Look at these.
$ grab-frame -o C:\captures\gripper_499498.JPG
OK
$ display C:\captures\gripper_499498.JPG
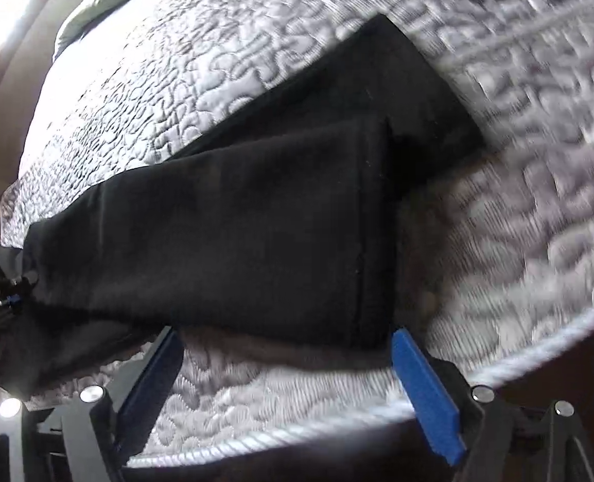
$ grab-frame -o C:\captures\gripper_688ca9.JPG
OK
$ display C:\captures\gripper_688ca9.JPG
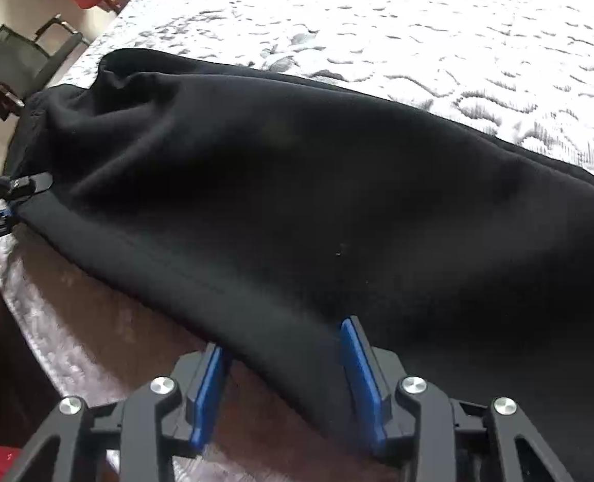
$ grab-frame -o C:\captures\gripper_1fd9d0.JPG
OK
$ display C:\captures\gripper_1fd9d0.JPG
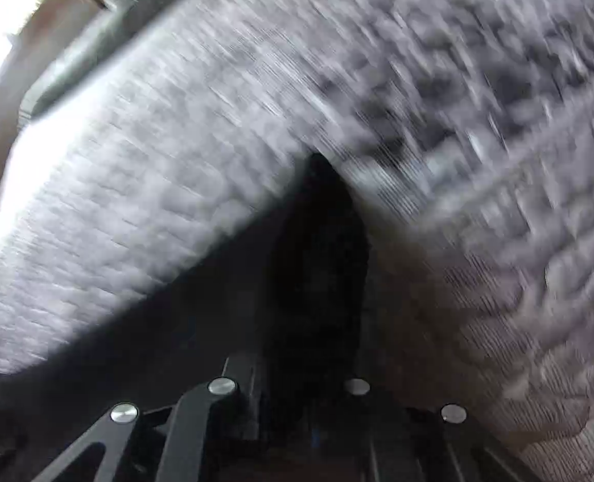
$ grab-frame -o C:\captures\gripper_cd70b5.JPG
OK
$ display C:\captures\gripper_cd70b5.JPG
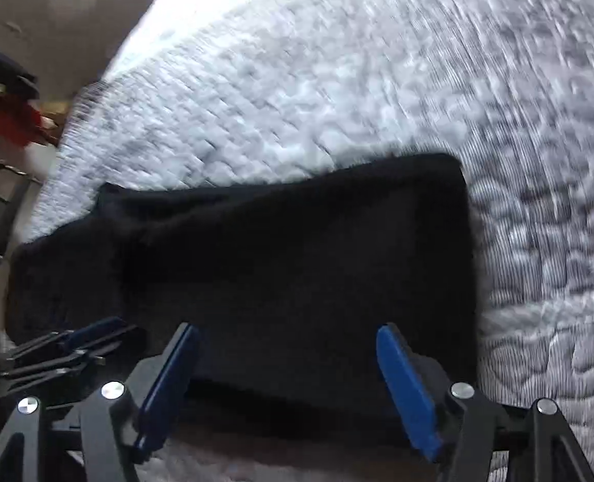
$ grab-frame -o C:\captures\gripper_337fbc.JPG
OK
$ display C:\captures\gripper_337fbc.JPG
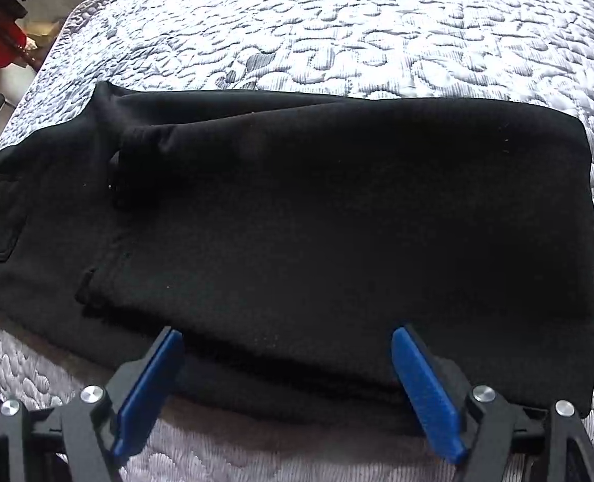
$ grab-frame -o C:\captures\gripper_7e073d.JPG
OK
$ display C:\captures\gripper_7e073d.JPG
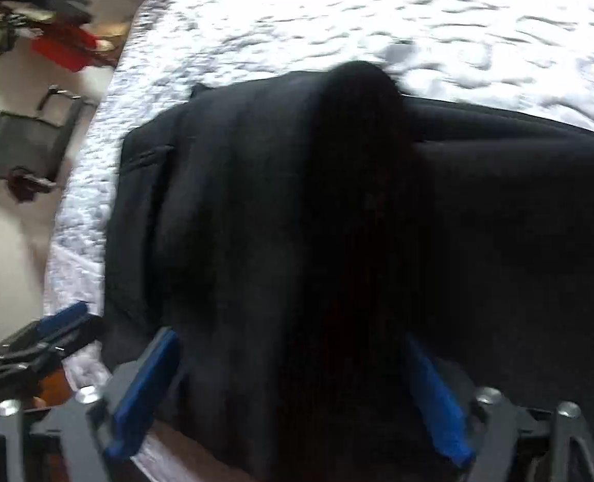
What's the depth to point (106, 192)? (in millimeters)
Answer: The camera sees point (106, 192) at a depth of 333 millimeters.
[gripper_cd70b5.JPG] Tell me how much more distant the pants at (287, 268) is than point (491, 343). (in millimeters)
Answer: Seen from the camera, the pants at (287, 268) lies further off than point (491, 343) by about 47 millimeters.
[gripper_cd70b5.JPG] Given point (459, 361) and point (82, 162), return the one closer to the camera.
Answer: Looking at point (459, 361) and point (82, 162), what sits nearer the lens is point (459, 361).
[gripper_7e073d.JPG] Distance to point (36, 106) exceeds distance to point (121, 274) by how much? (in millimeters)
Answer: The difference in camera distance, point (36, 106) minus point (121, 274), is 1217 millimeters.
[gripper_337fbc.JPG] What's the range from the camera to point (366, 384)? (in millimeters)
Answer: Point (366, 384) is at a depth of 120 millimeters.
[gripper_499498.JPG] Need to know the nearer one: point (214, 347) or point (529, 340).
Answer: Of point (214, 347) and point (529, 340), the lower depth value goes to point (529, 340).
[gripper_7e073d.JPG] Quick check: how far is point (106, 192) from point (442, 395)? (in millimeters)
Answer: The vector from point (106, 192) to point (442, 395) has a length of 390 millimeters.
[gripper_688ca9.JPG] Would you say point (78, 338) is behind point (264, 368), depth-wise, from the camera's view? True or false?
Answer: true
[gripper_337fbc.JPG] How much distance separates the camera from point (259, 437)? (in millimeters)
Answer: The distance between the lens and point (259, 437) is 128 millimeters.
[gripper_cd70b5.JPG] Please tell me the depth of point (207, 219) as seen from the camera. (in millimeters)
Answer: Point (207, 219) lies at roughly 205 millimeters from the camera.
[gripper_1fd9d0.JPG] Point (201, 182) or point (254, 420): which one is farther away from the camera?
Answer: Given point (201, 182) and point (254, 420), the farther one from the lens is point (201, 182).
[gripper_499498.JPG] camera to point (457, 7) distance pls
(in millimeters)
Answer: The camera is separated from point (457, 7) by 131 millimeters.
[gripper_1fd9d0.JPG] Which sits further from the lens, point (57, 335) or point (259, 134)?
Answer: Of point (259, 134) and point (57, 335), the more remote from the camera is point (57, 335).
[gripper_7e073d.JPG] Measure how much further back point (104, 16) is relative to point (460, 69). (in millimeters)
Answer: Measured from the camera, point (104, 16) sits behind point (460, 69) by 1484 millimeters.
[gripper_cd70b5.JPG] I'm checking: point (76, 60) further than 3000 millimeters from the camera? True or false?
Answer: false
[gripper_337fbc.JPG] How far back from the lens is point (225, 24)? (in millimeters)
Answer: In camera coordinates, point (225, 24) has a depth of 250 millimeters.
